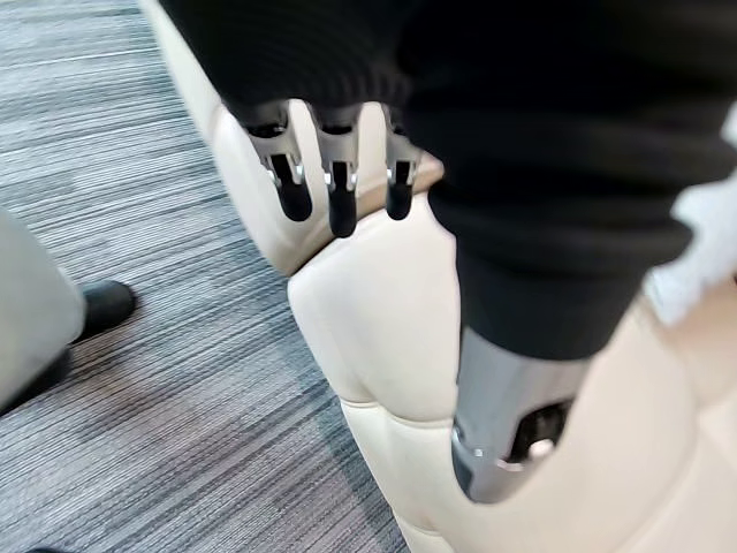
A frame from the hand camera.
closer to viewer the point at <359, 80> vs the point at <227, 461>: point at <359, 80>
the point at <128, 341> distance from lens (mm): 545
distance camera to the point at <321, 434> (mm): 624
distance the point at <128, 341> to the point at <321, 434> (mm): 349
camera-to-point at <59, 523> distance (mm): 467
